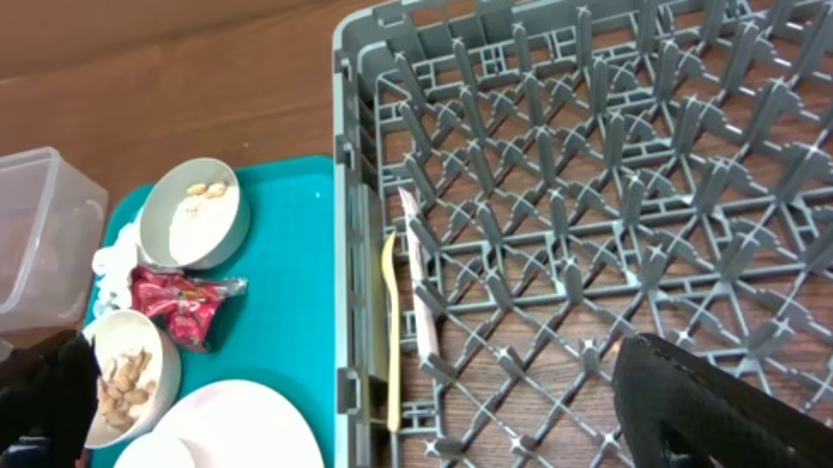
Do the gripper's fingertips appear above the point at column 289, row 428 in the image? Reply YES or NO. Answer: YES
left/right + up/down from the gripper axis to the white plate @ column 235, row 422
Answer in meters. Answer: 0.105 left, then 0.336 down
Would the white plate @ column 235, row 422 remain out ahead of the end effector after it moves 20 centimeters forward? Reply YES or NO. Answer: YES
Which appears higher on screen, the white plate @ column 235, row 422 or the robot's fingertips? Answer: the robot's fingertips
